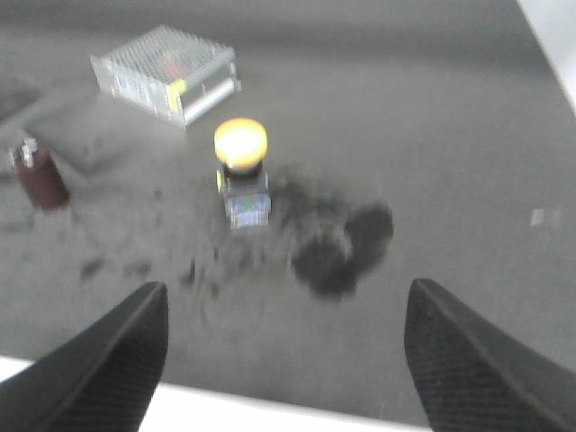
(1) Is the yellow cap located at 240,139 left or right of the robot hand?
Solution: left
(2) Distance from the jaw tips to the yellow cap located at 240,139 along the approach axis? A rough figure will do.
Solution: ~21cm
